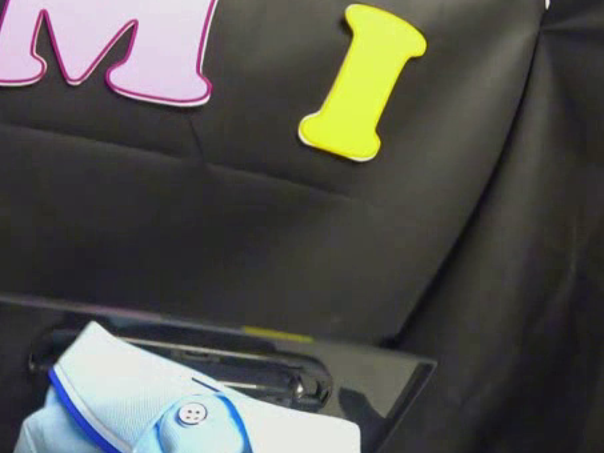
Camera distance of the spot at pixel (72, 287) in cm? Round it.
65
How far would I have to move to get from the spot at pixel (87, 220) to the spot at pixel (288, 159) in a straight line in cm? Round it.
34
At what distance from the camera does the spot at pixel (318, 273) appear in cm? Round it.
80
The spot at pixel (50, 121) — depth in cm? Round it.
54
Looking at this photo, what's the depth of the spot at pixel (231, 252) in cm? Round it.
73
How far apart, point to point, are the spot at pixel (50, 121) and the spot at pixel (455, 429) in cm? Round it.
95
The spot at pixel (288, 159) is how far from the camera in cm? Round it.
70
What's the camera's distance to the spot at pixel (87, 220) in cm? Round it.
62
